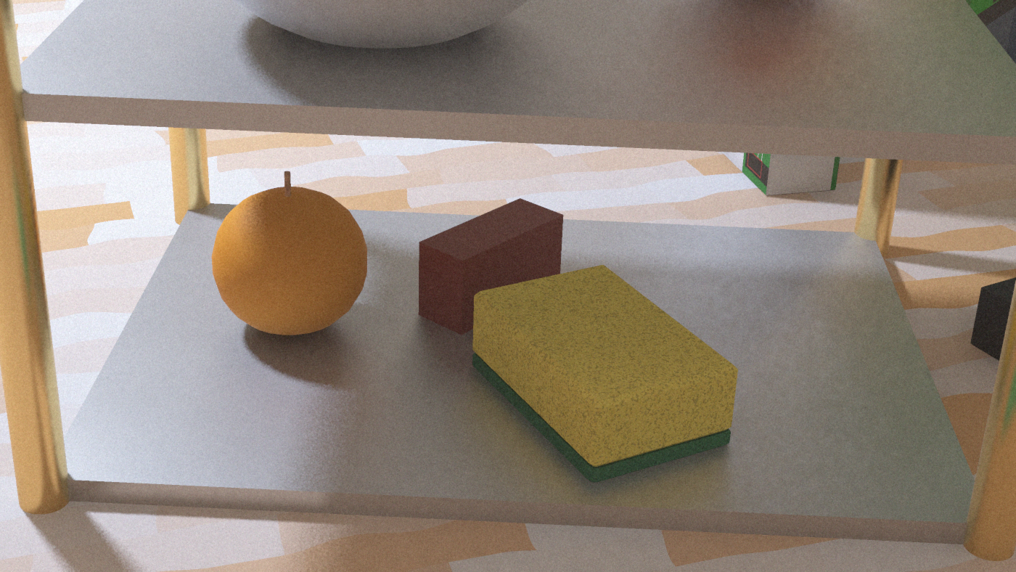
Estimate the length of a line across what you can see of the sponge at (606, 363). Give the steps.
Real size ≈ 6.8 cm
Edge pixels: (539, 431), (661, 309)
Size in the image = √((661 - 539)² + (431 - 309)²) = 173 px
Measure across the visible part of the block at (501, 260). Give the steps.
Real size ≈ 7.0 cm
Edge pixels: (418, 297), (562, 235)
Size in the image = √((562 - 418)² + (297 - 235)²) = 157 px
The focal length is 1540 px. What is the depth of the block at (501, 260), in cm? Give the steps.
Distance = focal length · real size / size in the image = 1540 · 7.0 / 157 = 68.7 cm
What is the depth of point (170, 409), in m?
0.579
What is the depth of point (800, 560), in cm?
52.3
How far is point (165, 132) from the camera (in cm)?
85.3
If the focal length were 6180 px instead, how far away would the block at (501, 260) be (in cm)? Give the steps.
Distance = focal length · real size / size in the image = 6180 · 7.0 / 157 = 275.5 cm
